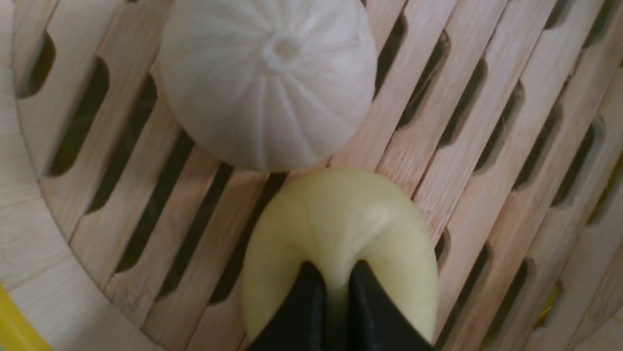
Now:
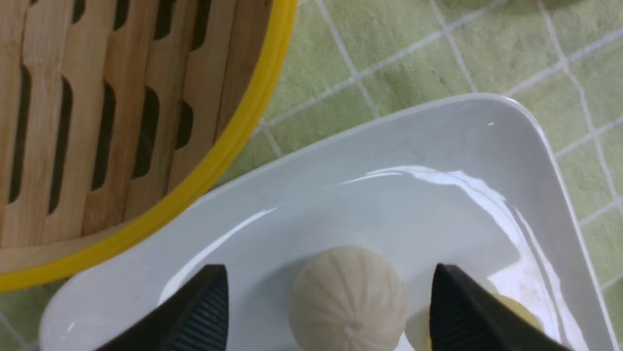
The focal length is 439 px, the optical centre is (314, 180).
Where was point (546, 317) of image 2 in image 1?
out of view
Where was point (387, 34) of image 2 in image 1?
out of view
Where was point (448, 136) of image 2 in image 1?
out of view
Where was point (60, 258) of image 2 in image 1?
out of view
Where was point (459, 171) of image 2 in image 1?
out of view
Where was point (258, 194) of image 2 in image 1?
out of view
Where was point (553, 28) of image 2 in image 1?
out of view
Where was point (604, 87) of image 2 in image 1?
out of view
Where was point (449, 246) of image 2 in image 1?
out of view
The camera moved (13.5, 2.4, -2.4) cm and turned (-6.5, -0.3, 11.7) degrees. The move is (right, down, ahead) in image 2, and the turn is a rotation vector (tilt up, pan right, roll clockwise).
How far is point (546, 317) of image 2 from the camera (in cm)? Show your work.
Same point in image 1: out of view, so can't triangulate
Depth ≈ 23.2 cm
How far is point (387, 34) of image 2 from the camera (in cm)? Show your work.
Same point in image 1: out of view, so can't triangulate
Depth ≈ 20.5 cm
